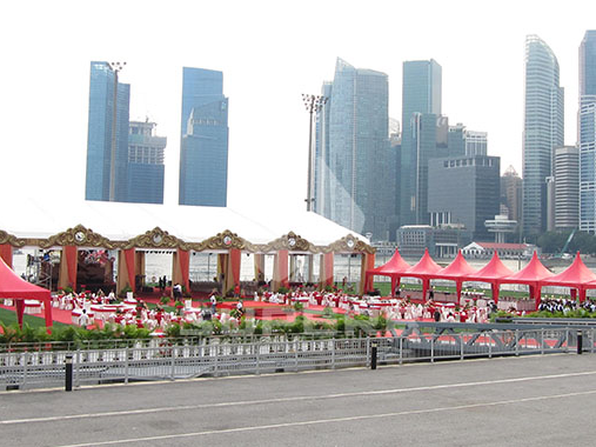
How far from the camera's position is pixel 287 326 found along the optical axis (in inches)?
775

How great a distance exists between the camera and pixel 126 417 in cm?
1243

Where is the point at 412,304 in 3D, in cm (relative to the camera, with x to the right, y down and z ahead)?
(593, 419, 3781)

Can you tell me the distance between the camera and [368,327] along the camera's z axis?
20.9m

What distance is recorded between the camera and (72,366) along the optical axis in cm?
1521

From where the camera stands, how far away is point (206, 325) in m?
19.1

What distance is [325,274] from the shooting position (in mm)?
47515

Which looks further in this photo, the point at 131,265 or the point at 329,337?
the point at 131,265

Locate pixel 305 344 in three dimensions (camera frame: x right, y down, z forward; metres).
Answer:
(0.18, 3.10, 18.70)

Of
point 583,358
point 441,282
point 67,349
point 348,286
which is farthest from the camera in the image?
point 441,282

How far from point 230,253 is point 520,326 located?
72.2 ft

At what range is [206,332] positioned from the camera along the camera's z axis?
61.0ft

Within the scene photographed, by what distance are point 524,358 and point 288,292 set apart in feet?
76.7

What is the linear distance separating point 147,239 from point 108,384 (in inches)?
987

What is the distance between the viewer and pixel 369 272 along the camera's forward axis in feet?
154

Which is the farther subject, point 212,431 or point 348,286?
point 348,286

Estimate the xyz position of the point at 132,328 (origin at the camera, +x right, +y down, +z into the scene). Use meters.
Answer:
(-4.10, 2.60, 18.04)

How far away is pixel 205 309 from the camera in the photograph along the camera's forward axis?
30.6m

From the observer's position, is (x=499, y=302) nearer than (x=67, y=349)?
No

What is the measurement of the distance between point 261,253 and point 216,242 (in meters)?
3.34

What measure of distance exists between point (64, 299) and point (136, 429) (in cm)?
2298

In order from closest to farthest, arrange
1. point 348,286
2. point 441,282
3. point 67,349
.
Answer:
point 67,349 → point 348,286 → point 441,282

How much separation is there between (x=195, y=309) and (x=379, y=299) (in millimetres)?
11316
